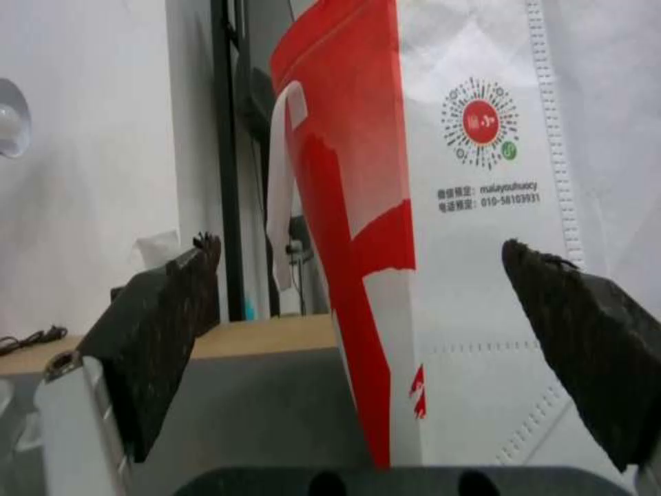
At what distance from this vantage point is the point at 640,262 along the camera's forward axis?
0.190 metres

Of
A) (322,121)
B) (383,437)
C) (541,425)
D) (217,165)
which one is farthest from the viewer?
(217,165)

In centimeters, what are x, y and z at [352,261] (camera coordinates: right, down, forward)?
(1.4, 0.8, 23.2)

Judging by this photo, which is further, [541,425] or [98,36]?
[98,36]

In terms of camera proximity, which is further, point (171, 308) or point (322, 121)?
point (322, 121)

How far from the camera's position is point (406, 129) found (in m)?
0.208

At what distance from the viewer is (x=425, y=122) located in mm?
207

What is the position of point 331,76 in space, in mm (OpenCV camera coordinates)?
(0, -94, 246)

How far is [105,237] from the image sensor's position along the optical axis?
2.869ft

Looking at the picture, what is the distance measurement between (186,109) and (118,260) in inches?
14.00

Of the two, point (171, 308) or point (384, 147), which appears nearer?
point (171, 308)

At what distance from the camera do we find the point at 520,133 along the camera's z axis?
0.667 ft

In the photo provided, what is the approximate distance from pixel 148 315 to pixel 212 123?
1.100m

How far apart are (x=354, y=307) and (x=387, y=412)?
0.182ft

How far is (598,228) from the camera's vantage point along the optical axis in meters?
0.193

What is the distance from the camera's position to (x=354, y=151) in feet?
0.755

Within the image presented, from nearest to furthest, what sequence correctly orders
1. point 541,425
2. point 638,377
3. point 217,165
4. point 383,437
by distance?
point 638,377 → point 541,425 → point 383,437 → point 217,165

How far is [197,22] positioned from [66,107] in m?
0.401

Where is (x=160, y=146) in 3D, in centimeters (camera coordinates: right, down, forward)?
(-44.5, -19.4, 86.5)

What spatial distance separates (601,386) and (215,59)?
1079mm

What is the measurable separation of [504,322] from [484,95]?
0.105 m

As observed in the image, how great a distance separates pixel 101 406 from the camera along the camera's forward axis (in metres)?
0.069

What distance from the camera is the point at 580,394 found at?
8.9cm
